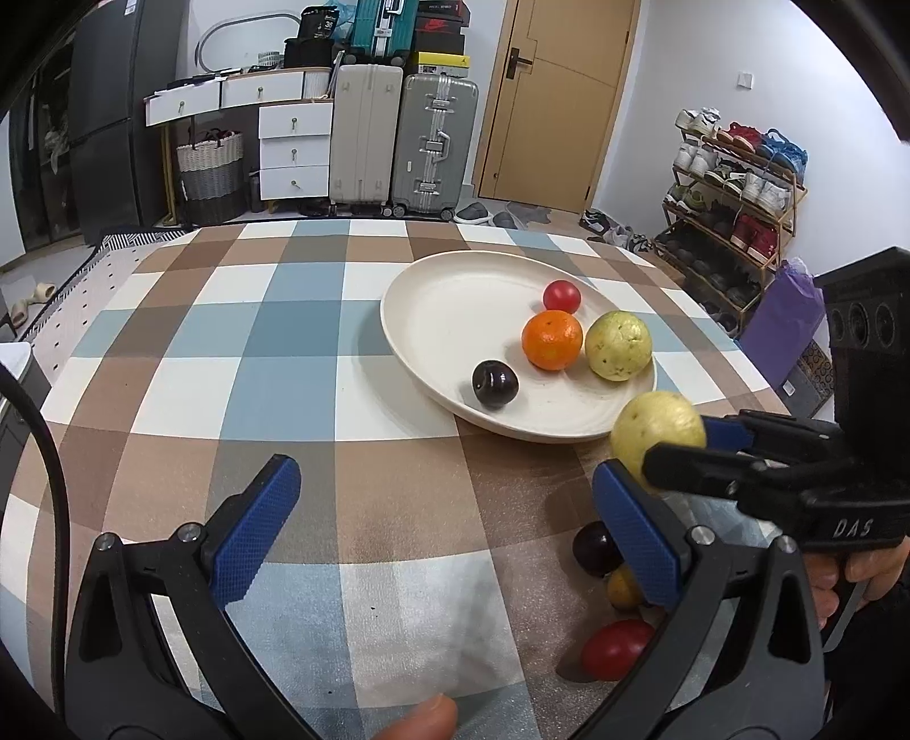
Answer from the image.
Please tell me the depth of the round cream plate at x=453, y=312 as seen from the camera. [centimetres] 26.1 cm
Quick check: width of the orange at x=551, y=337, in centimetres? 3.9 cm
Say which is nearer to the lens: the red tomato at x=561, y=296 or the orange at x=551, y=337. The orange
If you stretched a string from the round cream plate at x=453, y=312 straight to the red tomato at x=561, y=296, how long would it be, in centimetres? 8.8 cm
